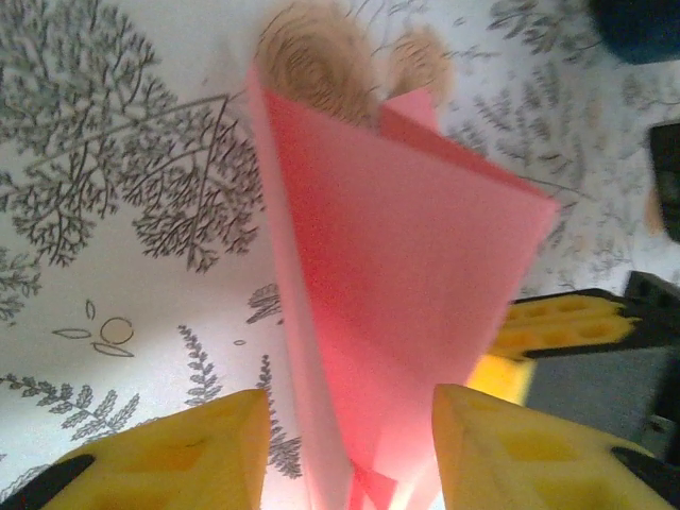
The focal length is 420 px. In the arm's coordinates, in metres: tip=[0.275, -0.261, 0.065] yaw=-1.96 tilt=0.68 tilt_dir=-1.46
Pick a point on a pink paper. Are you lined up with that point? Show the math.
Pink paper: pixel (405, 252)
Going straight down, the gripper lands at: (267, 349)
Offset right in the image ≈ 0.013 m
Offset up in the image ≈ 0.034 m
Image right, in the arm's axes = (cos(yaw), sin(yaw)) = (cos(-1.96), sin(-1.96)) = (-0.379, -0.925)
Image up, in the arm's axes = (-sin(yaw), cos(yaw)) = (0.925, -0.379)
Move = offset right · image right + offset up · image up = 0.013 · (-0.379, -0.925) + 0.034 · (0.925, -0.379) = (0.027, -0.025) m
New position = tip + move = (0.275, -0.261) + (0.027, -0.025) = (0.302, -0.286) m
Distance to move = √(0.027² + (-0.025)²) = 0.037 m
Lined up (within 0.02 m)? 0.037 ≥ 0.02, so no
